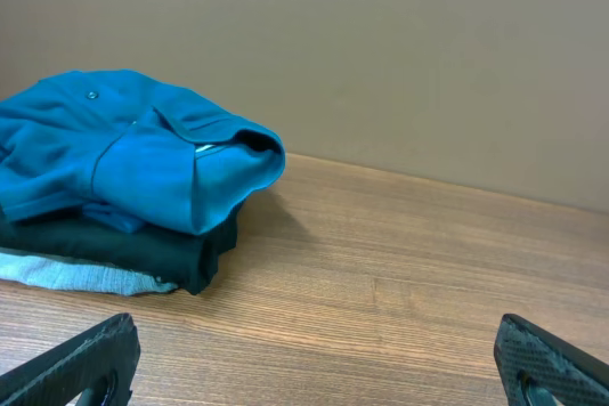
To center the gripper on the blue garment near [89, 144], go left or right? -> left
Estimate the camera's range to the blue garment near [89, 144]. -> 0.307 meters
